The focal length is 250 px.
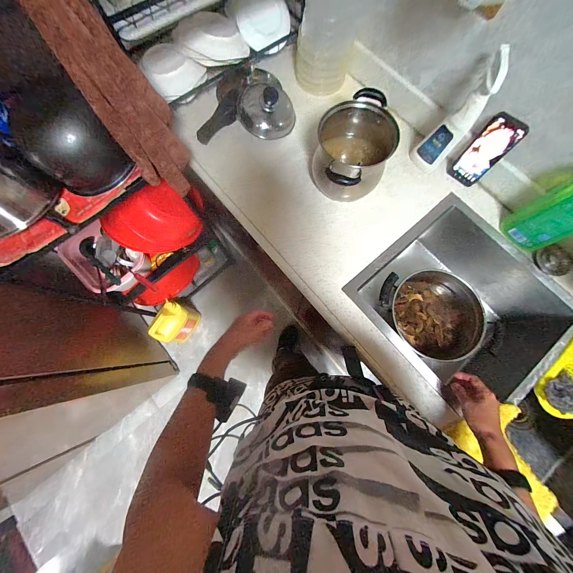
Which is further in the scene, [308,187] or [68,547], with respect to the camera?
[68,547]

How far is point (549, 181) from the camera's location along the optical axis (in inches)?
23.61

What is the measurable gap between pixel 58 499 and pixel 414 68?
2.20 m

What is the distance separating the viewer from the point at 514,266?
2.265 feet

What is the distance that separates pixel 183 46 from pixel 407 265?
96.8 cm

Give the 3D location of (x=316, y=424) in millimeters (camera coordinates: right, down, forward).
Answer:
(31, 143, 256)

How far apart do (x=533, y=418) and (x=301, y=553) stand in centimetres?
90.9

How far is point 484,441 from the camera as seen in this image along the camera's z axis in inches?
17.48

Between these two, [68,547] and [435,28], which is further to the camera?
[68,547]

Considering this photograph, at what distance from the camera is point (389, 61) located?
0.69 metres

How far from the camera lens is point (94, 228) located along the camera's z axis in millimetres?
969

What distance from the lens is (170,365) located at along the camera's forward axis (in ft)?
4.28

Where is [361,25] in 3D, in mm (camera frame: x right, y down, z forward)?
(199, -695, 655)

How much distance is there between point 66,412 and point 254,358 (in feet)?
3.11

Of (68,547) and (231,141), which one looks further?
(68,547)

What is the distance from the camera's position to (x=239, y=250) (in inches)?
54.96

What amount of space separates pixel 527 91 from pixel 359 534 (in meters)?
0.91

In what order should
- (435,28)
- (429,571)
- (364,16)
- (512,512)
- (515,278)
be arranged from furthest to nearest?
(515,278)
(364,16)
(435,28)
(512,512)
(429,571)

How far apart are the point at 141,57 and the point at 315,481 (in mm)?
1019

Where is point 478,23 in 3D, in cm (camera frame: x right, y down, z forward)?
(40.5, -55.5, 51.9)

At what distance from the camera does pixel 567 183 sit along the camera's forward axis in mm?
574

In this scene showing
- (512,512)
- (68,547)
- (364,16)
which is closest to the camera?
(512,512)

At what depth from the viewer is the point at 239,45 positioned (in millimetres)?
718
